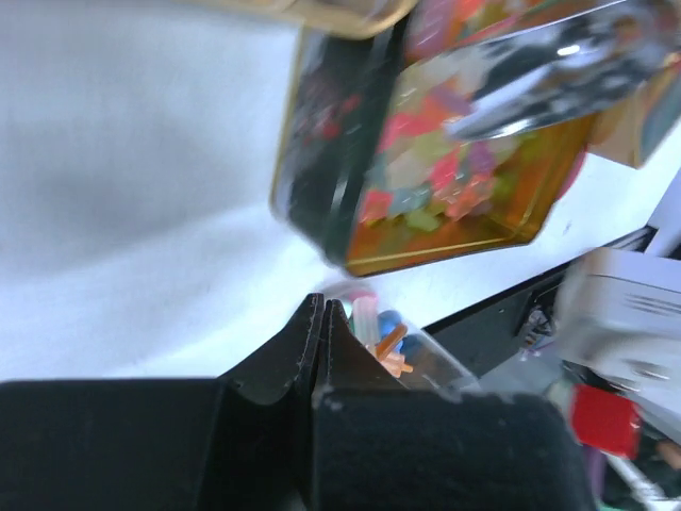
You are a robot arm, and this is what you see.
Input: Given the spot at pixel (515, 285) and the spot at pixel (363, 191), return the one farther from the camera.
Output: The spot at pixel (515, 285).
Input: Give an estimate of the distance between the spot at pixel (339, 170) and the spot at pixel (363, 191).
Output: 1.2 centimeters.
Input: Tell which is farther away: the spot at pixel (262, 316) or the spot at pixel (381, 38).
Output: The spot at pixel (262, 316).
Input: How much distance lies between the spot at pixel (515, 285) and the spot at pixel (297, 355), point to point?
Output: 41.9 centimeters.
Input: Looking at this photo, would you say the spot at pixel (46, 82) is nearer to the camera than the spot at pixel (297, 355)?
Output: No.
Input: How far from the camera would you say the spot at pixel (339, 170) is?
Output: 15.0 centimeters.
